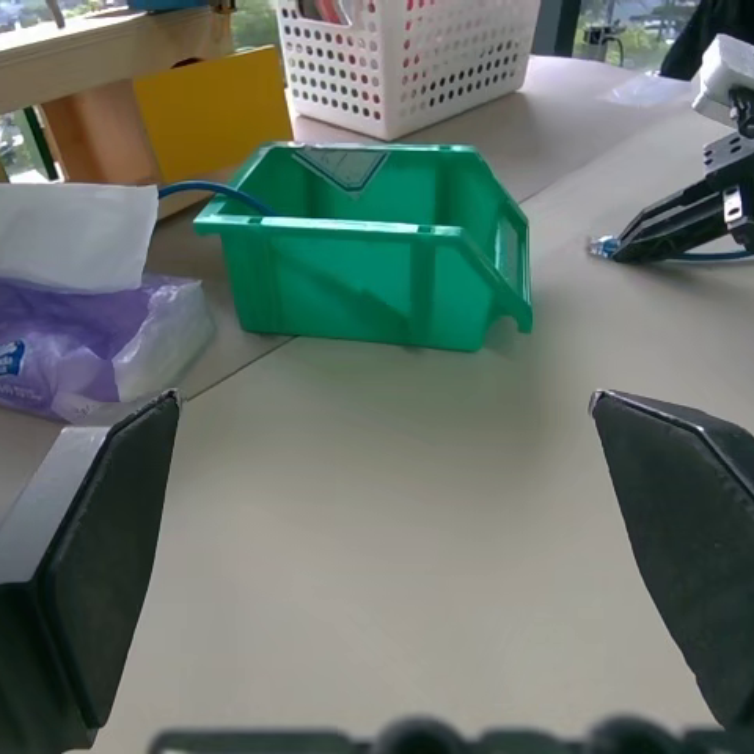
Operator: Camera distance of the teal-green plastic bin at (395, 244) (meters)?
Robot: Around 0.304 m.
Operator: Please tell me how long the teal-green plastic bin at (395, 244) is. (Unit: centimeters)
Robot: Around 17.2 cm.
